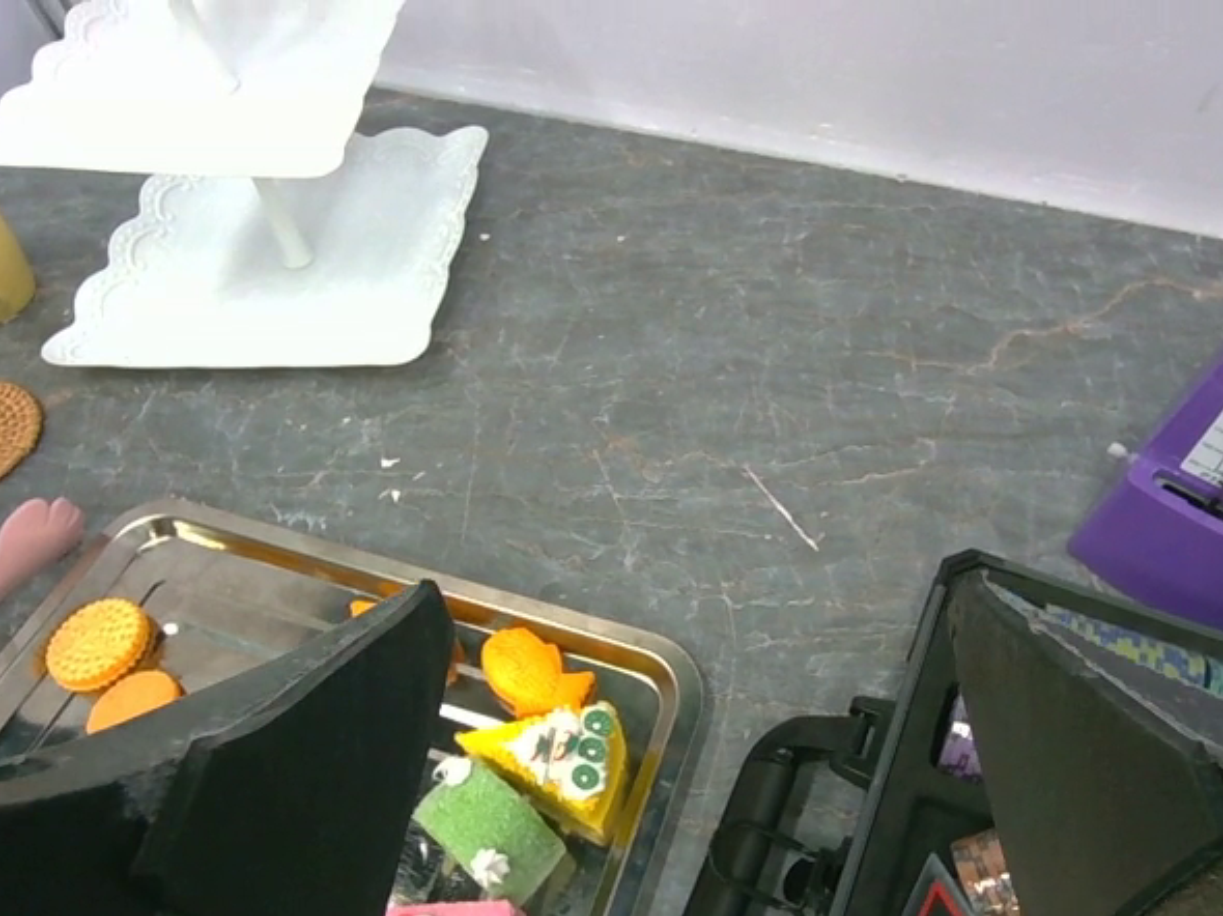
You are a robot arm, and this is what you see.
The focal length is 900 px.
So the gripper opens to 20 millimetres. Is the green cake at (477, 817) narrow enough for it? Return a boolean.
false
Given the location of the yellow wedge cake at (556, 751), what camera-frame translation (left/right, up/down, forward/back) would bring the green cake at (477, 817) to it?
28 millimetres right, 21 millimetres up and 22 millimetres forward
